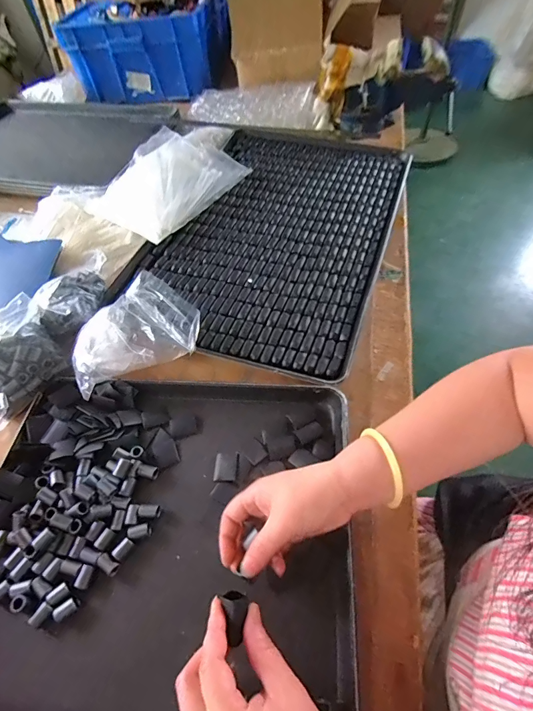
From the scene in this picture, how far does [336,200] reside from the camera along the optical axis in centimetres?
70.3

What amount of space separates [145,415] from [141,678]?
0.257 meters

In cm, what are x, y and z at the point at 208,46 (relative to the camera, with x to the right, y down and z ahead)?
(-16.7, -88.1, 106.5)

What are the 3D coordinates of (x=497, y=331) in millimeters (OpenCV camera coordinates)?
(930, -98, 1501)

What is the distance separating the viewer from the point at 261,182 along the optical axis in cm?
74.6

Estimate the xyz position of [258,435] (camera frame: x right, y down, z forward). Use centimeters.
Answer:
(-1.0, 9.6, 44.8)

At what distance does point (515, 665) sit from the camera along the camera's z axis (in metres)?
0.266

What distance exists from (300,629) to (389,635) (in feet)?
0.274

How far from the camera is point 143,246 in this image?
0.656m

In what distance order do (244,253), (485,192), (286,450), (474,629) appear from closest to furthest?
1. (474,629)
2. (286,450)
3. (244,253)
4. (485,192)

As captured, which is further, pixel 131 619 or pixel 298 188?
pixel 298 188

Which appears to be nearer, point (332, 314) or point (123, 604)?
point (123, 604)

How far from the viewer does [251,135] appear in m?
0.846

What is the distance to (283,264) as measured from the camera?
0.607 metres

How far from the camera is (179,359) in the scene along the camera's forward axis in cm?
52.0

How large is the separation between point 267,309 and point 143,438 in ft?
0.810

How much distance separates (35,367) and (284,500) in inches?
14.62

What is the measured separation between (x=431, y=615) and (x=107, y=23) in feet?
4.724

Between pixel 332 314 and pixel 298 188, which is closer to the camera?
pixel 332 314

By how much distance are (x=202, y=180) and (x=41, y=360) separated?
43.9cm

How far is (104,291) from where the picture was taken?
22.78 inches

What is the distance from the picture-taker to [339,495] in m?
0.311

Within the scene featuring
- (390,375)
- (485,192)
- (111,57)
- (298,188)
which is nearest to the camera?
(390,375)
